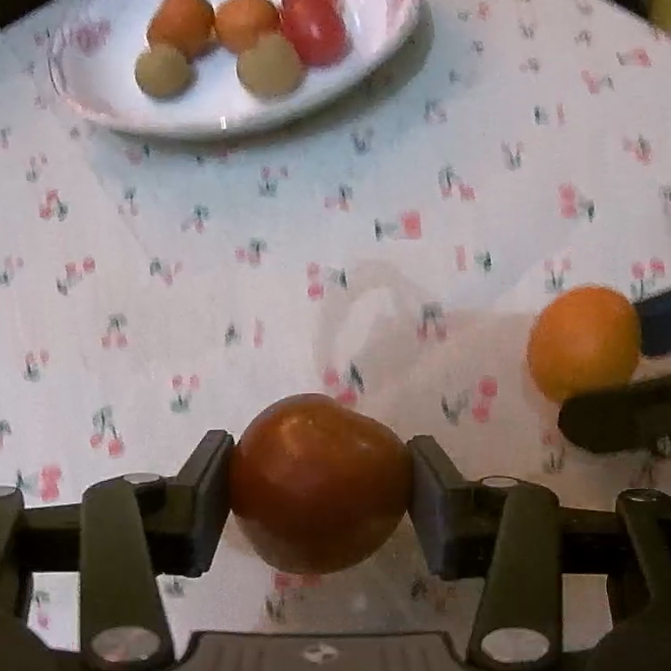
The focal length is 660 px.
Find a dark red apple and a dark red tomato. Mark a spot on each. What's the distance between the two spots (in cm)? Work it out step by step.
Dark red apple: at (321, 482), depth ≈ 12.5 cm
Dark red tomato: at (311, 24), depth ≈ 28.0 cm
Offset across the image ≈ 15.7 cm
Depth offset = 28.0 − 12.5 = 15.5 cm
Distance = √(offset across the image² + depth offset²) = √(15.7² + 15.5²) = 22.1 cm
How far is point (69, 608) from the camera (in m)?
0.175
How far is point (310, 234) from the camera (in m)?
0.247
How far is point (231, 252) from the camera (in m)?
0.248
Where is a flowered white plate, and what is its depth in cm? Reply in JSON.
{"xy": [99, 40], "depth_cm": 31.6}
